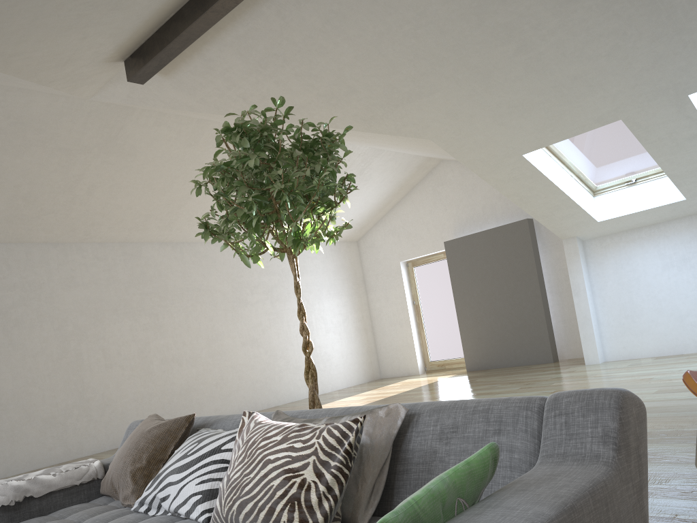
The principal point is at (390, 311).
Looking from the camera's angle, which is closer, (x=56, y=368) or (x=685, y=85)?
(x=685, y=85)

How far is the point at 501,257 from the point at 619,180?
102 inches

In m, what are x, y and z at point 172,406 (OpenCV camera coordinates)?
(-3.12, 1.35, 8.65)

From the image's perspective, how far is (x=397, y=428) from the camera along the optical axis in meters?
1.74

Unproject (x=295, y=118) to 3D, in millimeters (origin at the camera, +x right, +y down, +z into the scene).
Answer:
(-952, -1927, 6039)

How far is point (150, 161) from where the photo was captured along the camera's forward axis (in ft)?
23.7

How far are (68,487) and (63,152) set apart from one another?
16.6 ft

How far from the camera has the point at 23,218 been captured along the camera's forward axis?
7.13 m

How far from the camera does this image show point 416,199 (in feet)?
36.1

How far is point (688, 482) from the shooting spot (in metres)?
2.75

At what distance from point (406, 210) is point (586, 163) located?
4578mm

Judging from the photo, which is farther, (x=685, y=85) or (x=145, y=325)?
(x=145, y=325)

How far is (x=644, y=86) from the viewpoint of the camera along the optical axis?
5195mm

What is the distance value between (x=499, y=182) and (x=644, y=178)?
181 centimetres

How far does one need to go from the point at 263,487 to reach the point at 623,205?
685 cm

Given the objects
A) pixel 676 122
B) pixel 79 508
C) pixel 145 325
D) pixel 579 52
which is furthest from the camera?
pixel 145 325

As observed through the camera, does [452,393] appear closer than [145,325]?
Yes

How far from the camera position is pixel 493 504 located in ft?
3.91

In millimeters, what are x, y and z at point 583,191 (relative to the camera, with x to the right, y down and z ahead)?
(2374, -1480, 7416)

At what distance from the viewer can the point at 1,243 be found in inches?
289

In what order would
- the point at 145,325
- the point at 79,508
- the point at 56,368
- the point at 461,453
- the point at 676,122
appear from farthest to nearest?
the point at 145,325 > the point at 56,368 > the point at 676,122 > the point at 79,508 > the point at 461,453

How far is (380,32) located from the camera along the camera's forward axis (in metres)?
4.84

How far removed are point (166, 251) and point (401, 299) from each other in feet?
14.4
